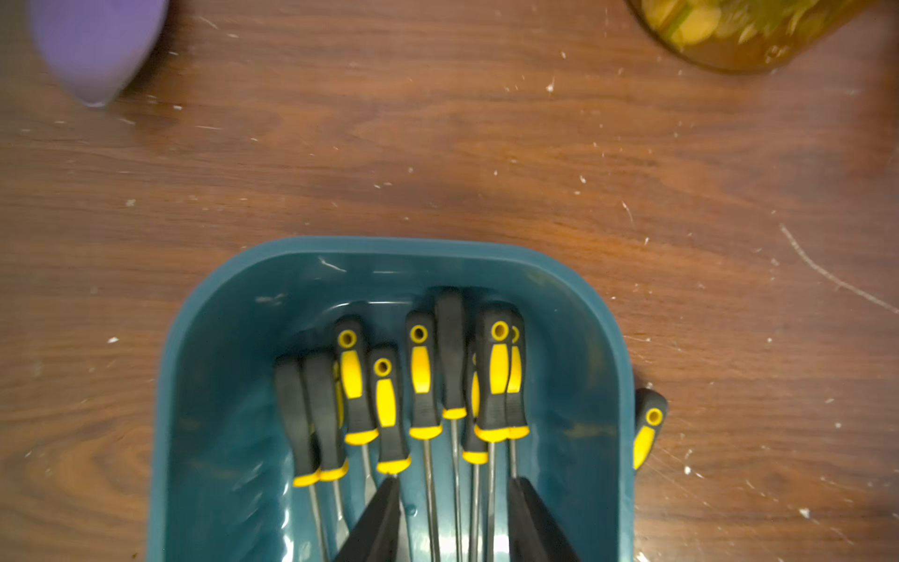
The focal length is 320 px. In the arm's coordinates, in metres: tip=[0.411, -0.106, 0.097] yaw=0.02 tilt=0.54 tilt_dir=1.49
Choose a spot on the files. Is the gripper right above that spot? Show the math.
Files: pixel (423, 380)
Spot straight below the gripper: (441, 421)
Gap right in the image ≈ -0.010 m
Gap up in the image ≈ 0.019 m
Image right, in the arm's axes = (cos(yaw), sin(yaw)) = (cos(0.02), sin(0.02)) = (1.000, 0.020)
Image up, in the arm's axes = (-sin(yaw), cos(yaw)) = (-0.020, 1.000)
Move = gap right × image right + gap up × image up = -0.010 × (1.000, 0.020) + 0.019 × (-0.020, 1.000) = (-0.010, 0.019) m
Target = tip + move = (0.411, -0.106) + (-0.010, 0.019) = (0.401, -0.087) m
Length of the move = √((-0.010)² + 0.019²) = 0.021 m
Lined up (within 0.02 m)? 0.021 ≥ 0.02, so no
